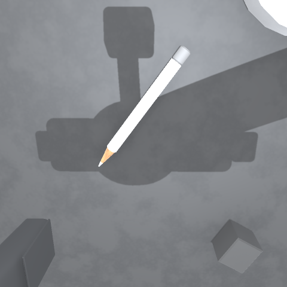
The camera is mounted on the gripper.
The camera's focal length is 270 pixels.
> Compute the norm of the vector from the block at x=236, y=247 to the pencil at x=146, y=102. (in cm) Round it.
I'd say 14 centimeters.
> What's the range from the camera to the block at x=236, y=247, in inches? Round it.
Roughly 8 inches from the viewpoint.
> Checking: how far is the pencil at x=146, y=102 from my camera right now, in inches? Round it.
The depth is 8 inches.
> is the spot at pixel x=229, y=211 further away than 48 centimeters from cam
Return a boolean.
false
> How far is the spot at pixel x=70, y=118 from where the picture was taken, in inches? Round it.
8 inches.
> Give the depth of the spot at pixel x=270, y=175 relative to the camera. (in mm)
216 millimeters or so.
